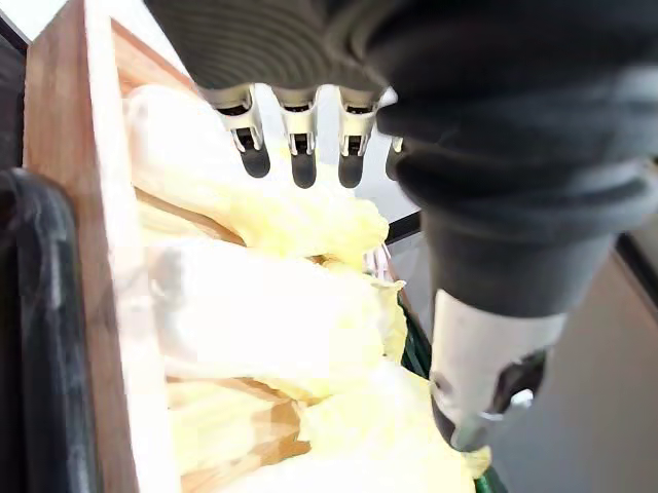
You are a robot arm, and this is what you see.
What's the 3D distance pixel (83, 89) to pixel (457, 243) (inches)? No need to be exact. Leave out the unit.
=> 8
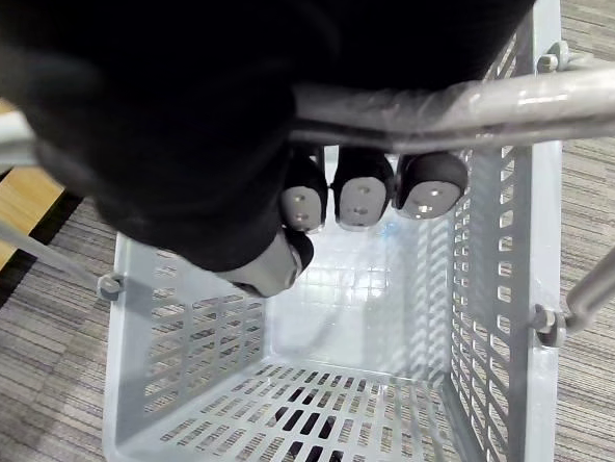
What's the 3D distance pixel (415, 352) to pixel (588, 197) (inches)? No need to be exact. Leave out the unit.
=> 20
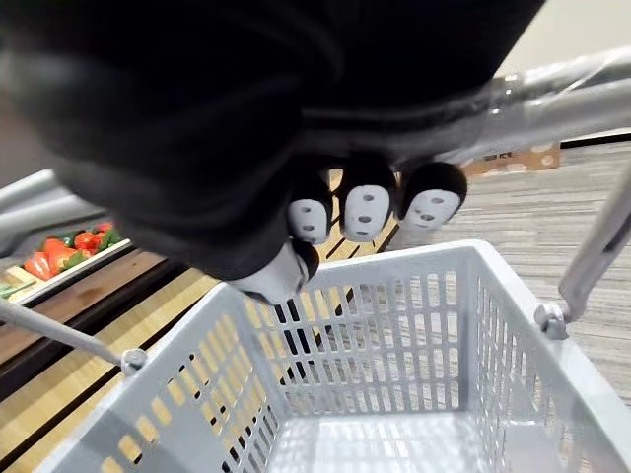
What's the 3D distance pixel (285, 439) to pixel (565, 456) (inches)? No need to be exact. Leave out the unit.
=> 12
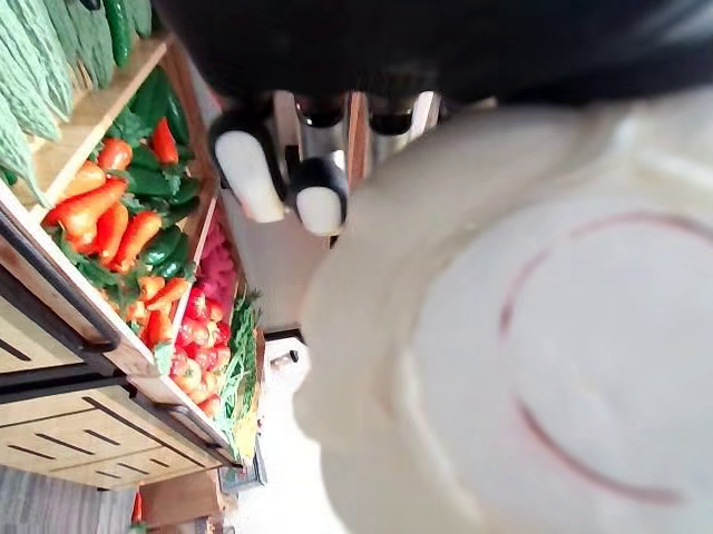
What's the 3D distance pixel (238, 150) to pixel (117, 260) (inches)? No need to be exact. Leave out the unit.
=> 24
